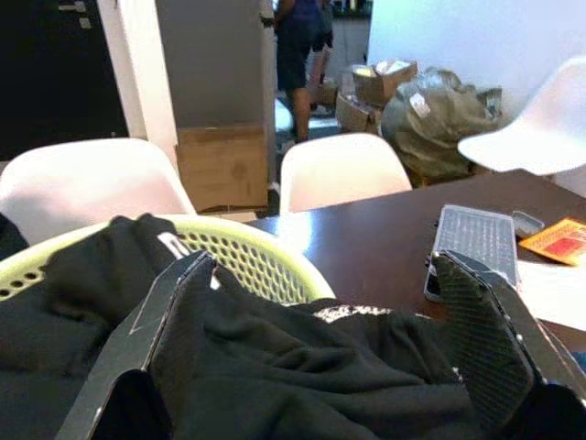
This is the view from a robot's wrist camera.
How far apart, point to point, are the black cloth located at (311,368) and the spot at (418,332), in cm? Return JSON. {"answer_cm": 10.2}
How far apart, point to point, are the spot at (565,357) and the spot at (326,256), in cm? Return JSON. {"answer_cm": 47.0}
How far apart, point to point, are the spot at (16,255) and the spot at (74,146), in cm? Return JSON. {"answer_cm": 50.2}
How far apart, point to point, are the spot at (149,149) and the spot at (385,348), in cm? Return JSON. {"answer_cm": 67.9}
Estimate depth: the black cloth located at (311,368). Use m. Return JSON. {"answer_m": 0.195}
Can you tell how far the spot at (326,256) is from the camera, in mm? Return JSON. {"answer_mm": 538}
